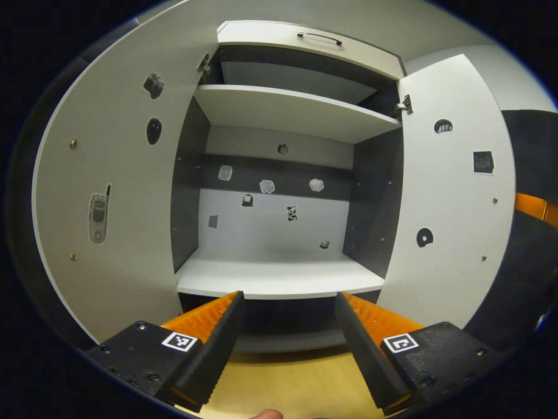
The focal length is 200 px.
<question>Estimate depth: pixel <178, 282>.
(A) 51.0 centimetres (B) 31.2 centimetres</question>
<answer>B</answer>
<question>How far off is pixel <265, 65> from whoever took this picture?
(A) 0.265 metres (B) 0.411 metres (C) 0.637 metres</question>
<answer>B</answer>
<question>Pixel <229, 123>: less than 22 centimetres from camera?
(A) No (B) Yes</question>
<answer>A</answer>
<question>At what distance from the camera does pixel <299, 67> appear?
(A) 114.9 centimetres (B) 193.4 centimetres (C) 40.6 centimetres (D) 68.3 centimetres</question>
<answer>C</answer>
